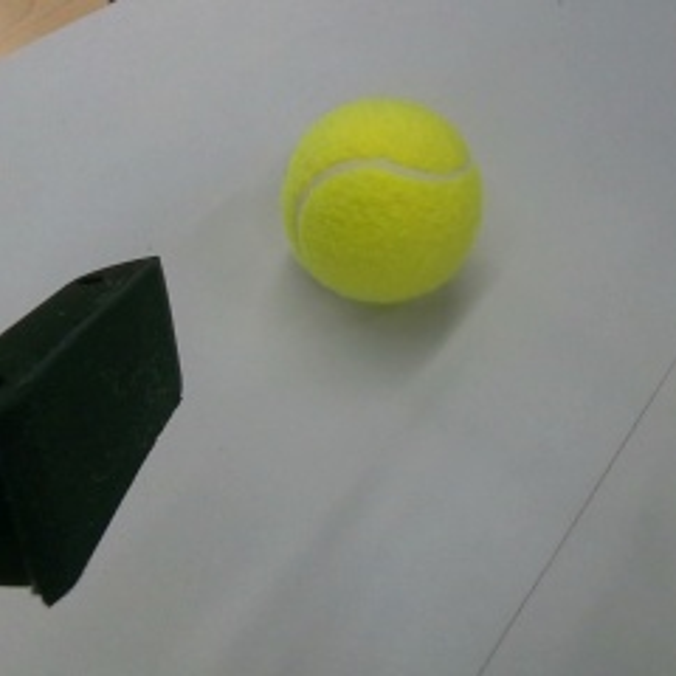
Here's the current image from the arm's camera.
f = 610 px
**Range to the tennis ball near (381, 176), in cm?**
17.3 cm

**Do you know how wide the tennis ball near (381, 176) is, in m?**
0.061 m

